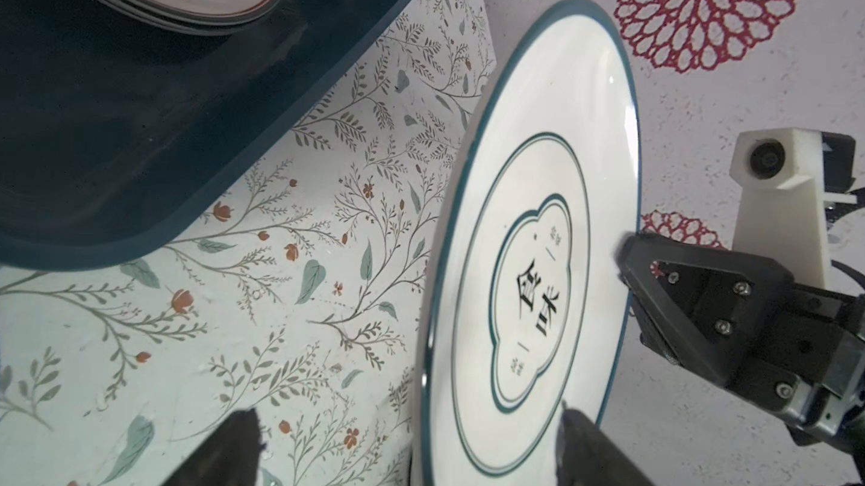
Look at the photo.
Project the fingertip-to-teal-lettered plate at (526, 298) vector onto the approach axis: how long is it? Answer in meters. 0.057 meters
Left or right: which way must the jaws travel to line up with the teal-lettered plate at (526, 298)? right
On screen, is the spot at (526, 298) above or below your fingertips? above
